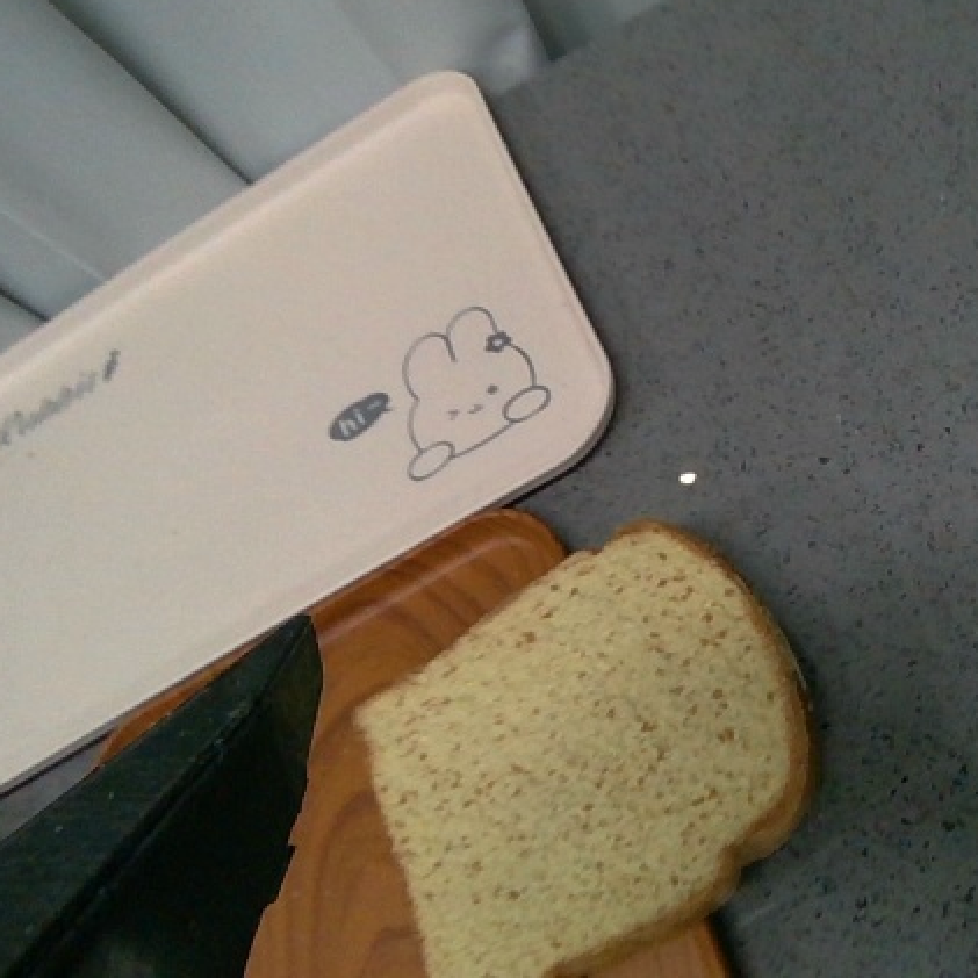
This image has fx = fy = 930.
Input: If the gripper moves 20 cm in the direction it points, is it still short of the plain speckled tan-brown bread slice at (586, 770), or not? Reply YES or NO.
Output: NO
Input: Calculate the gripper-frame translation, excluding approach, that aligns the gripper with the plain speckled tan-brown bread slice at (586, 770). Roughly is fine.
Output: 1 cm left / 15 cm down
